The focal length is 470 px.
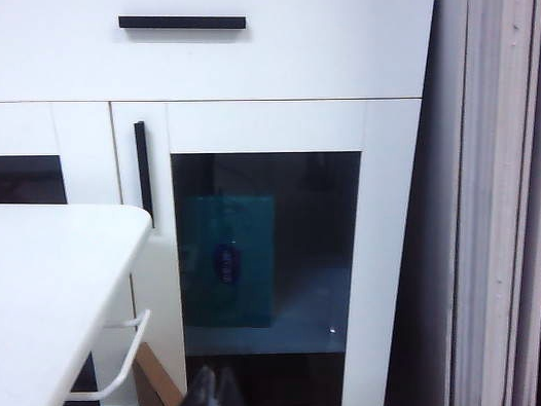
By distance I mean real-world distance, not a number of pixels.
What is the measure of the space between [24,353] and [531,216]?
51.1 cm

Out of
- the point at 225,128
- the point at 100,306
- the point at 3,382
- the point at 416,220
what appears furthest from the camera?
the point at 416,220

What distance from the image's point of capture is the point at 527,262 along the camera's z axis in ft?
1.811

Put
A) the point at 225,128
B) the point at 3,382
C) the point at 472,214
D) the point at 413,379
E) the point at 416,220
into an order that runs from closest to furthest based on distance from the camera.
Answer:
the point at 3,382, the point at 472,214, the point at 225,128, the point at 416,220, the point at 413,379

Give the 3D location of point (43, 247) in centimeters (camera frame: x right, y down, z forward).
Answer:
(-23.0, 4.5, 47.1)

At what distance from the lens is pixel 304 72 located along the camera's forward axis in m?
0.593

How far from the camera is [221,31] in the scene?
1.858 ft

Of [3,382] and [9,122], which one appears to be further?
[9,122]

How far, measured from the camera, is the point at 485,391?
610 millimetres

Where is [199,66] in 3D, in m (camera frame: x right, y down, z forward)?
(-0.090, -0.172, 0.581)

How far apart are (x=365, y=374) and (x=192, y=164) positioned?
46.2cm

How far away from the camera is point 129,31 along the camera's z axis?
0.559 metres

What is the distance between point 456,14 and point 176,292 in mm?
527

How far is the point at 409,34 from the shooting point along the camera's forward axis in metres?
0.582

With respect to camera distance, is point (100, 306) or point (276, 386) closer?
point (100, 306)

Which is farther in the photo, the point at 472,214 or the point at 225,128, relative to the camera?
the point at 225,128

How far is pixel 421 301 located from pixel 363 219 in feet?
0.504

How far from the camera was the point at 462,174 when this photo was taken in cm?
55.6

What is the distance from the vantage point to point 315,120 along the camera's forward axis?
619mm

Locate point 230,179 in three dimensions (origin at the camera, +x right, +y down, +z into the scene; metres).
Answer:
(-0.056, -0.033, 0.655)

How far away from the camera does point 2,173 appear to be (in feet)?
2.037

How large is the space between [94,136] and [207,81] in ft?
0.546

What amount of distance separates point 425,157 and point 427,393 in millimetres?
361
